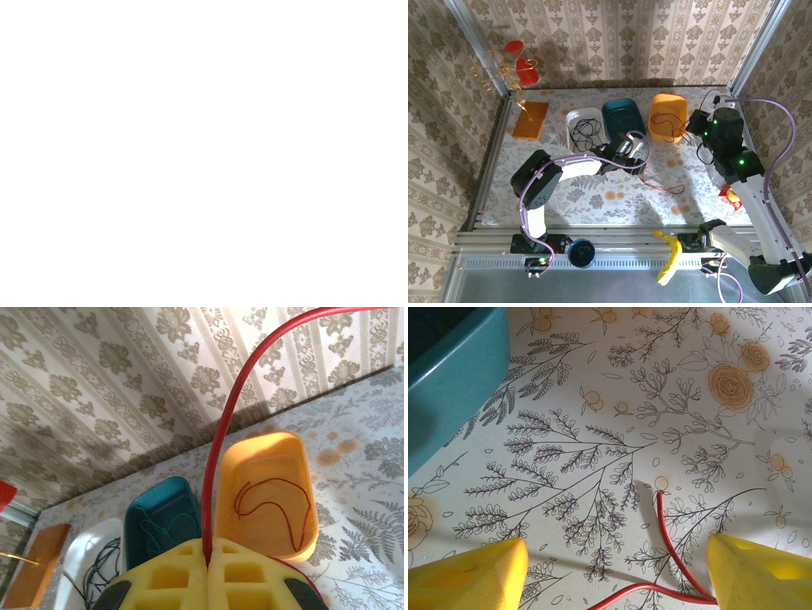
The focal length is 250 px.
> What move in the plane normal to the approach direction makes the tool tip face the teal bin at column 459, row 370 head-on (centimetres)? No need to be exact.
The offset is 6 centimeters to the left and 6 centimeters up.
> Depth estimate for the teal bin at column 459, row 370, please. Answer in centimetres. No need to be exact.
It's roughly 9 centimeters from the lens.
